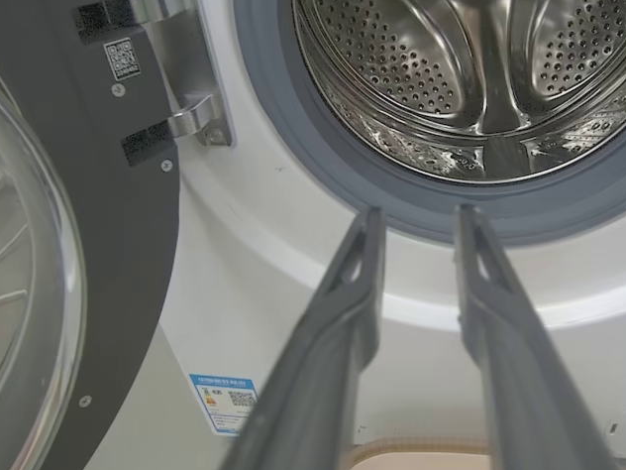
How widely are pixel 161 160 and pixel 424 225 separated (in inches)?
7.76

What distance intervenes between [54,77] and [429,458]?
407mm

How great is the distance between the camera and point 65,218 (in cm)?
22.1

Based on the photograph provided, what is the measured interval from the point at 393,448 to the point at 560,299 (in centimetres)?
20.0

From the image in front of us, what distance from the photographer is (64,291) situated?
23.9 cm

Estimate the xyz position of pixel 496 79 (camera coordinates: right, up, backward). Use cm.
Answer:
(26.3, 22.6, -66.5)

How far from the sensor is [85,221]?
0.314 meters

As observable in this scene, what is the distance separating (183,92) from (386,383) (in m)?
0.326

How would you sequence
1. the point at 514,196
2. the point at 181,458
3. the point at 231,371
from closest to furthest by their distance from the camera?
1. the point at 514,196
2. the point at 231,371
3. the point at 181,458

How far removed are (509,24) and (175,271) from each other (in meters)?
0.517

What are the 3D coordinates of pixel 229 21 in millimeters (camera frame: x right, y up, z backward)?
(-56, 143, -338)

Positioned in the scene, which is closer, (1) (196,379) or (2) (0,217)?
(2) (0,217)

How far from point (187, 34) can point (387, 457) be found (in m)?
0.384

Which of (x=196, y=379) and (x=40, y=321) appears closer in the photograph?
(x=40, y=321)

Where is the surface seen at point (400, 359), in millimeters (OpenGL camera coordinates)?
(83, -119, -473)

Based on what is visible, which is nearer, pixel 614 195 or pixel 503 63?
pixel 614 195

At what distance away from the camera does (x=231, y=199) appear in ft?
1.407

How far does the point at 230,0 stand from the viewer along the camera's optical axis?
1.079 ft

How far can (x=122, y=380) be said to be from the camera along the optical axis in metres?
0.372

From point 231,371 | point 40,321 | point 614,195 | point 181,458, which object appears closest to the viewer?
point 40,321

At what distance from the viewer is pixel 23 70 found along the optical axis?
26.6cm

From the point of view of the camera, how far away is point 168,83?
373mm

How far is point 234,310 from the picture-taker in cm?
48.7
